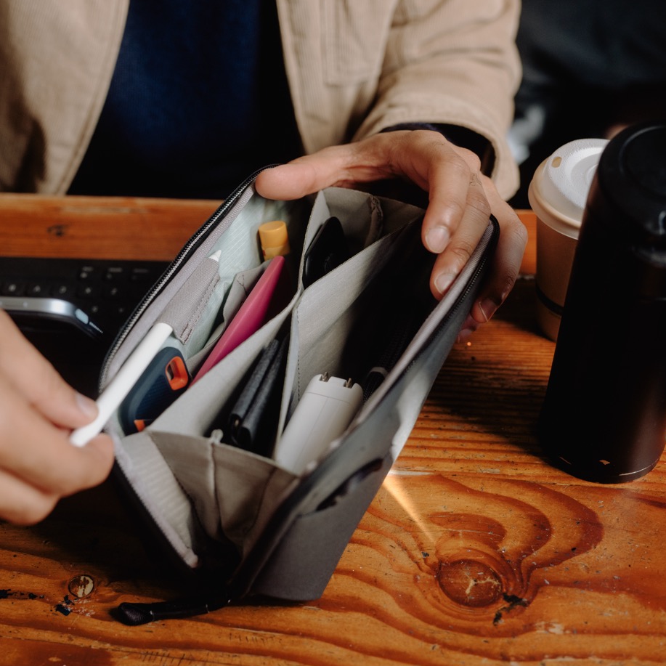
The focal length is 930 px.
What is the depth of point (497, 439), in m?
0.527
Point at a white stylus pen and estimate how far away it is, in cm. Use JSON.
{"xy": [123, 382], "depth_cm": 43.0}
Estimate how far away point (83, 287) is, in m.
0.622
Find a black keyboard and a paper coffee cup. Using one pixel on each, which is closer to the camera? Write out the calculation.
Black keyboard: at (54, 287), depth: about 62.2 cm
Paper coffee cup: at (558, 222), depth: about 50.7 cm
Depths: 50.7 < 62.2
Answer: paper coffee cup
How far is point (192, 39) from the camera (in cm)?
75.1
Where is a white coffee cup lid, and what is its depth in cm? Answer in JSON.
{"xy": [569, 176], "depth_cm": 51.1}
